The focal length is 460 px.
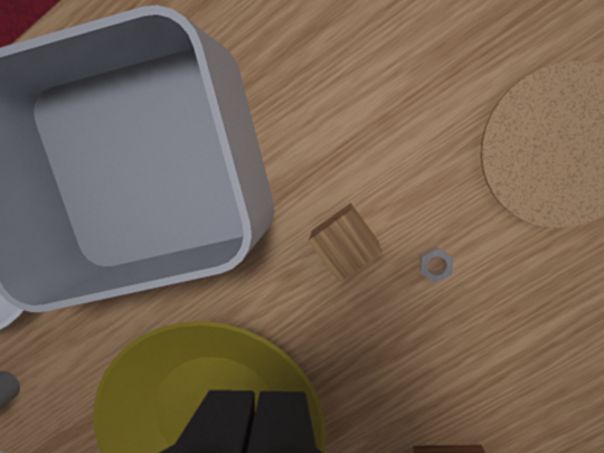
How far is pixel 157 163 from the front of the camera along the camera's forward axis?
29.7 centimetres

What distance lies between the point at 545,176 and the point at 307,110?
0.15 metres

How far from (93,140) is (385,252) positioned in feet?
0.66

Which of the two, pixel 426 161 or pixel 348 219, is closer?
pixel 348 219

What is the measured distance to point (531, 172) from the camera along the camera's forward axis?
276 mm

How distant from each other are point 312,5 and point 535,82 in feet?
0.45

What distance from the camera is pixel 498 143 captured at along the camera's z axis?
27.5 centimetres

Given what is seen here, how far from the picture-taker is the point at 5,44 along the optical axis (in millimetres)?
1106

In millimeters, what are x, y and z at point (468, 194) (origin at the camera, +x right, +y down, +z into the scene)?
(104, -20, 286)

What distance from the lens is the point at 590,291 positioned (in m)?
0.29

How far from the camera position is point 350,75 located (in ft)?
0.92

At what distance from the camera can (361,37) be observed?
0.901ft

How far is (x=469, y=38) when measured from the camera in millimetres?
269

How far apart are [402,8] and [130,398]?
1.016 feet

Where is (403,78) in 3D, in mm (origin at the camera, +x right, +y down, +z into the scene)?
(61, -89, 277)
